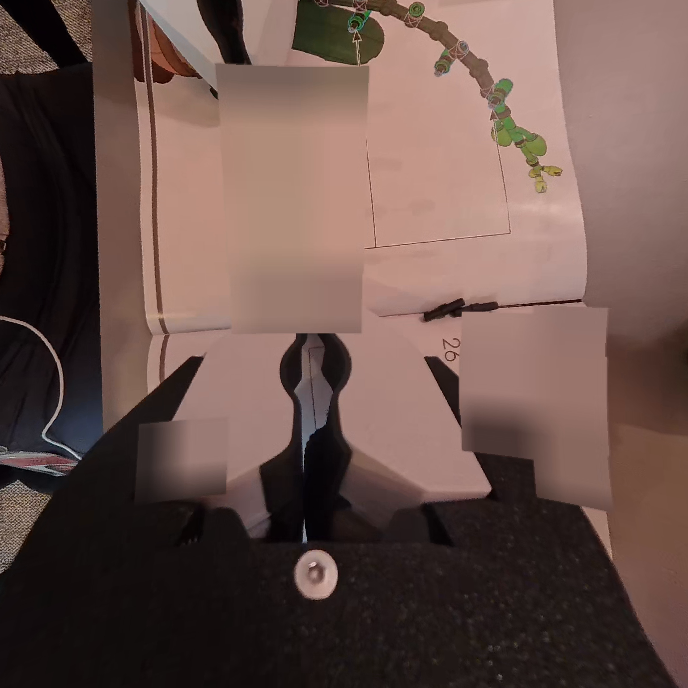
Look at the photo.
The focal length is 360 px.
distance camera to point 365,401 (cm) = 8.3
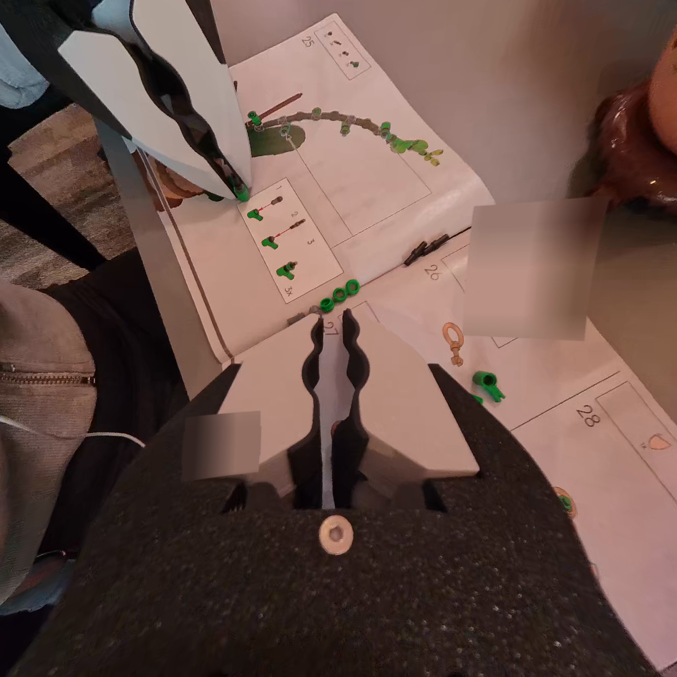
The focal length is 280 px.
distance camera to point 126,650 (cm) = 3.8
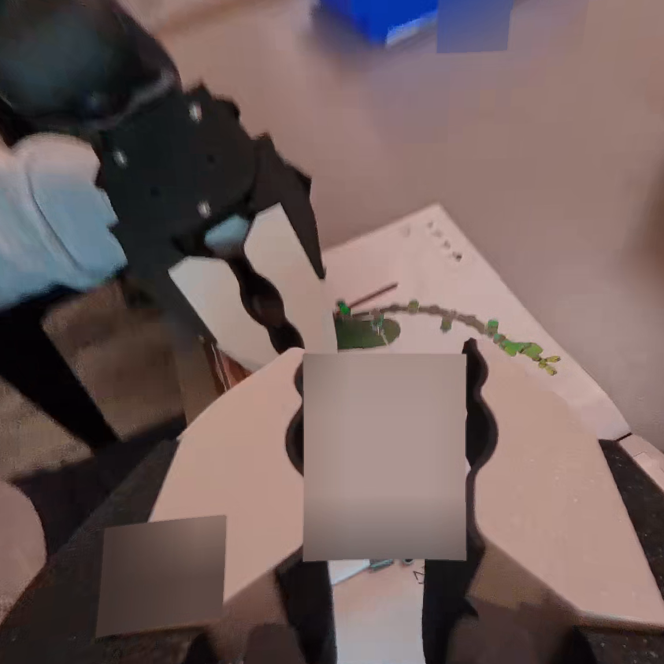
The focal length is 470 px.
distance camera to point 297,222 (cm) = 23.9
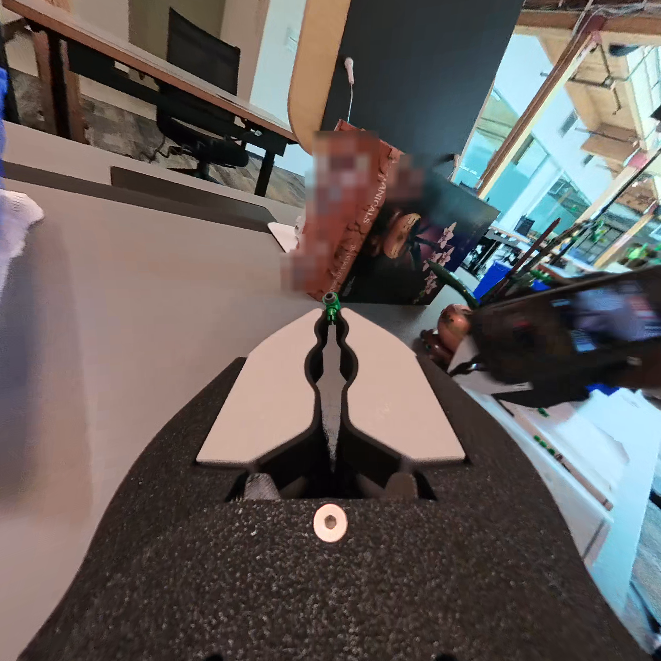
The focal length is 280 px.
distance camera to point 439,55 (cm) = 37.6
